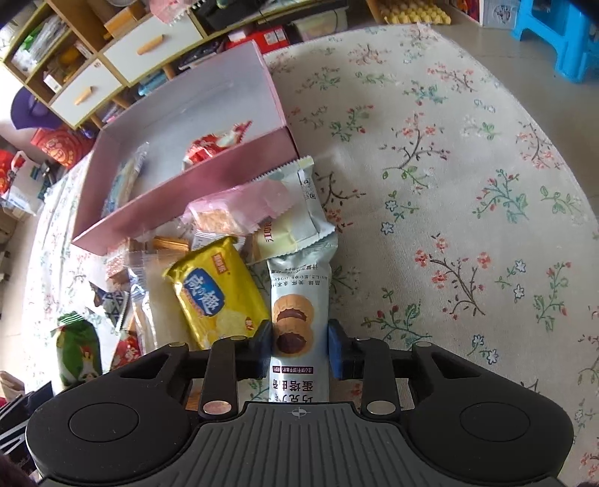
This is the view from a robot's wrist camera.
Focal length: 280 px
Question: Quick sanity check: point column 433, row 212 more than 40 cm out from the camera? Answer yes or no.
Answer: No.

Question: Where along the depth axis is point column 407, row 150, counting from the camera, in cm?
Answer: ~20.3 cm.

Question: Please determine how far apart point column 383, row 392 and point column 482, row 221 are. (Unit: cm)
Answer: ~16.1 cm.

Question: How far off is point column 433, row 212 from point column 452, row 88, in cm?
Answer: ~15.4 cm.

Question: What's the camera's distance to point column 383, row 392, in cm?
Answer: ~6.3 cm.

